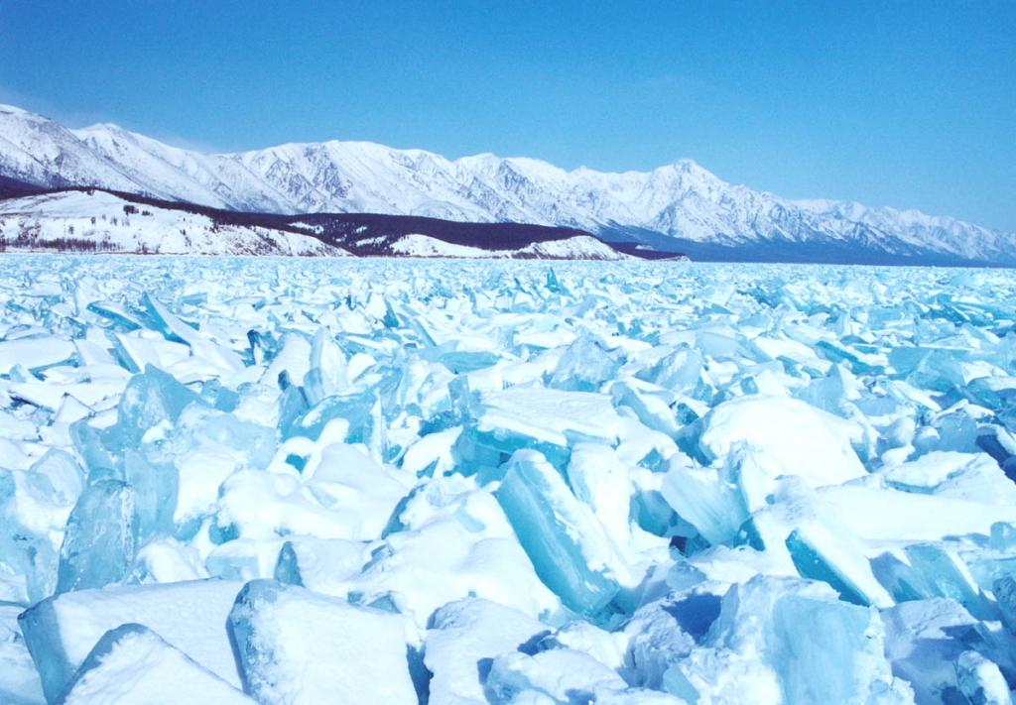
the translucent ice @ 560,534 measured width (metres):
0.3
camera-to-translucent ice @ 560,534 distance (metres):
3.5
lens-to-broken ice block @ 784,439 distance (metres):
4.6
